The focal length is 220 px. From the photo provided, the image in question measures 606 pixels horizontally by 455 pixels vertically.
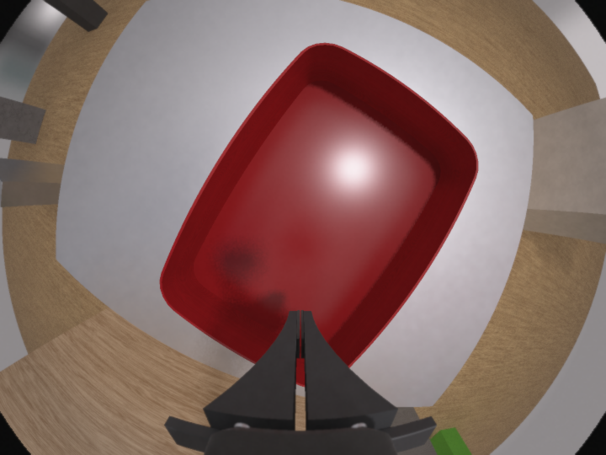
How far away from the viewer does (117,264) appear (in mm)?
267

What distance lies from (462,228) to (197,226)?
0.34 meters

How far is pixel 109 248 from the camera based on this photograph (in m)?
0.27

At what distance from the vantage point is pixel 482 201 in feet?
0.82

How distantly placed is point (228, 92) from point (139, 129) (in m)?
0.15

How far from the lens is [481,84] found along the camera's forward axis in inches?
9.05

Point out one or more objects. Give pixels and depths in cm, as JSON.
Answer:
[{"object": "bin", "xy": [320, 209], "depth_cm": 25.2}]

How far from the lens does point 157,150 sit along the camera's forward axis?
24.9 centimetres

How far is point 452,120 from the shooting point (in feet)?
0.79

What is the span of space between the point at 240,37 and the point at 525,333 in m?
2.37

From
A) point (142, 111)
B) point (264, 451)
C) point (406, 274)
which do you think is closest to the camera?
point (264, 451)

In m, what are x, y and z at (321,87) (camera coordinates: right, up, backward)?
(0.024, 0.175, -0.237)

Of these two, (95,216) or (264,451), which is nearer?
(264,451)

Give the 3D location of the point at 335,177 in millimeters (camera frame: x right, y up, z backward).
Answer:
(37, 58, -248)

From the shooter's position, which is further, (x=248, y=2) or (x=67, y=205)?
(x=67, y=205)

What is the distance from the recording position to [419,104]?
0.18 meters

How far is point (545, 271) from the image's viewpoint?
93.7cm

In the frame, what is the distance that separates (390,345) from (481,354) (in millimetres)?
1509
